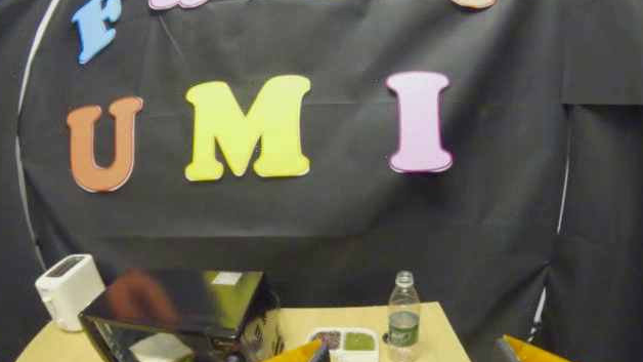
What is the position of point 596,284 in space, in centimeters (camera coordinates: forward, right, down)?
(60.6, 72.2, 30.3)

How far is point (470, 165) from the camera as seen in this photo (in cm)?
83.1

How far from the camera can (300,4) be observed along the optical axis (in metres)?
0.829

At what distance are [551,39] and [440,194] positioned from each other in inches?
26.83

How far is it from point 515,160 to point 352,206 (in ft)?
1.604

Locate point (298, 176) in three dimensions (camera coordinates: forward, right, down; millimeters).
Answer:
(872, -62, -13)

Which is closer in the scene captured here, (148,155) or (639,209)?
(639,209)

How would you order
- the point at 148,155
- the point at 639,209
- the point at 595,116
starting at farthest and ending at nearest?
the point at 148,155, the point at 595,116, the point at 639,209

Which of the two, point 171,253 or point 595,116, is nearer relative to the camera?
point 595,116

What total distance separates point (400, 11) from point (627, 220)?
879 millimetres

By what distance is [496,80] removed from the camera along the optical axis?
79.9cm

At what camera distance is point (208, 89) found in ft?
2.830

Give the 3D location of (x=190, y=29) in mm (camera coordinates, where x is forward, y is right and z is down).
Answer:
(837, -421, -518)

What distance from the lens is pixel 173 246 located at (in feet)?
2.949

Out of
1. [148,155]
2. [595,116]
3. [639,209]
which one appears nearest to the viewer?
[639,209]

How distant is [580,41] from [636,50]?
0.771 ft

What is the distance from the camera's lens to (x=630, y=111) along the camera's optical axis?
523 mm

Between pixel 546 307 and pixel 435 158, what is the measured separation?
0.683m

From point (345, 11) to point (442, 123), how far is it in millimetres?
461

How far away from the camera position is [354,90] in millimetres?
844

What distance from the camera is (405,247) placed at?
864 mm

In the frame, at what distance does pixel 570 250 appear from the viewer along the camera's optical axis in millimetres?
743

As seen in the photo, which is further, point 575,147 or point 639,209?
point 575,147
